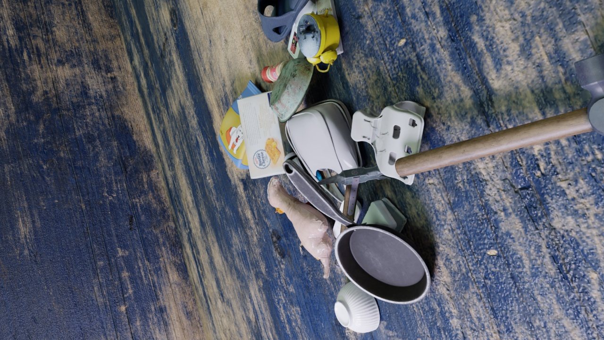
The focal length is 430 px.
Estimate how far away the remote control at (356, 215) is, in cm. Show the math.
Opposite edges: (359, 202), (335, 238)
Physical span parallel to the image plane ≈ 9.4 cm
Span in pixels = √((359 − 335)² + (238 − 202)²) = 43 px
Distance from the camera = focal length × physical span / span in pixels = 430 × 9.4 / 43 = 94.0 cm
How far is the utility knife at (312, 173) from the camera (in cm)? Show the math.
Opposite edges: (290, 144), (328, 190)
Physical span parallel to the image plane ≈ 14.6 cm
Span in pixels = √((328 − 290)² + (190 − 144)²) = 60 px
Distance from the camera = focal length × physical span / span in pixels = 430 × 14.6 / 60 = 104.6 cm
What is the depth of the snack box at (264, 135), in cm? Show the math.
Opposite edges: (258, 95), (272, 176)
Physical span parallel to the image plane ≈ 21.0 cm
Span in pixels = √((272 − 258)² + (176 − 95)²) = 82 px
Distance from the camera = focal length × physical span / span in pixels = 430 × 21.0 / 82 = 110.1 cm
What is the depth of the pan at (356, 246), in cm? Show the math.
Opposite edges: (285, 173), (429, 271)
Physical span parallel to the image plane ≈ 31.8 cm
Span in pixels = √((429 − 285)² + (271 − 173)²) = 174 px
Distance from the camera = focal length × physical span / span in pixels = 430 × 31.8 / 174 = 78.6 cm
